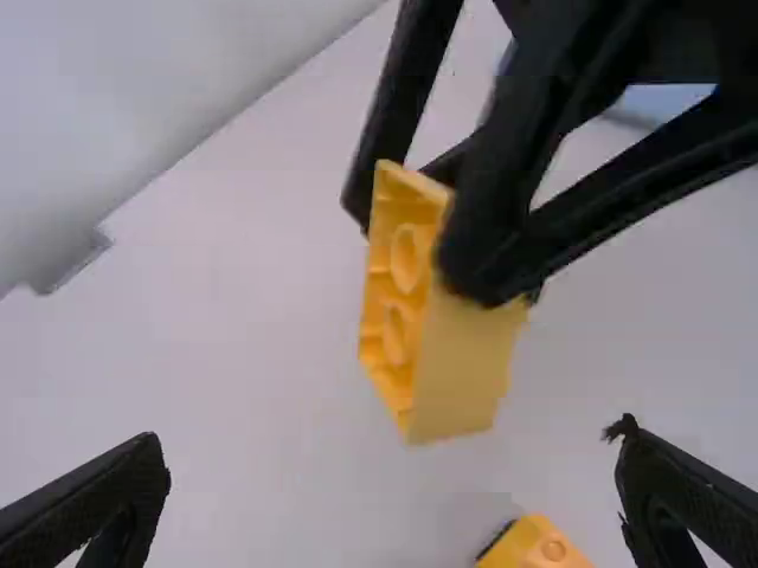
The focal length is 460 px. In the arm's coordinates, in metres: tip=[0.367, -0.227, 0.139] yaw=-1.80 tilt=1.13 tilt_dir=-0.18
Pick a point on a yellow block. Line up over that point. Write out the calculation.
Yellow block: pixel (457, 368)
Going straight down, the gripper lands at: (391, 456)
Gap right in the image ≈ 0.014 m
Gap up in the image ≈ 0.009 m
Image right, in the arm's axes = (cos(yaw), sin(yaw)) = (cos(-1.80), sin(-1.80)) = (-0.227, -0.974)
Image up, in the arm's axes = (-sin(yaw), cos(yaw)) = (0.974, -0.227)
Move = gap right · image right + gap up · image up = 0.014 · (-0.227, -0.974) + 0.009 · (0.974, -0.227) = (0.006, -0.016) m
Goal = tip + move = (0.367, -0.227) + (0.006, -0.016) = (0.373, -0.243) m
Length of the move = √(0.006² + (-0.016)²) = 0.017 m
Already lined up (within 0.02 m)? 0.017 < 0.02, so yes
